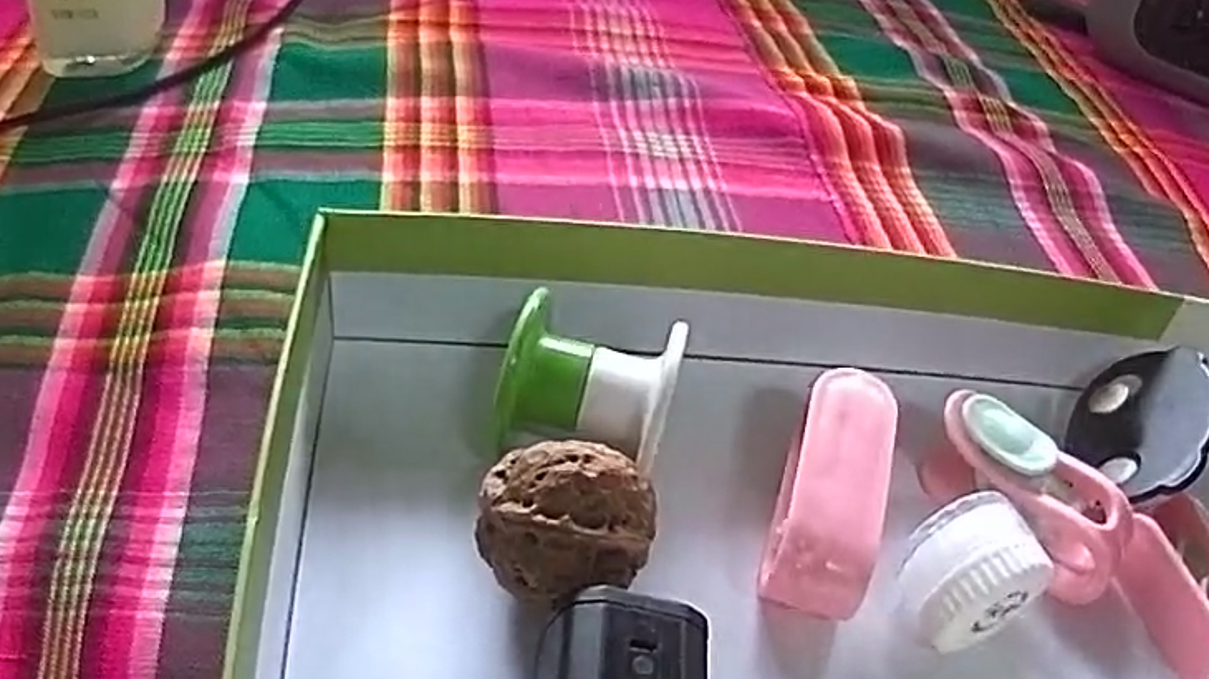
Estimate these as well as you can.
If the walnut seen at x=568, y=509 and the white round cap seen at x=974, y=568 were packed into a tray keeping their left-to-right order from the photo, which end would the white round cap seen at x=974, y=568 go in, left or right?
right
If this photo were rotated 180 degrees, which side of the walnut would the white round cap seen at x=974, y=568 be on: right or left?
left
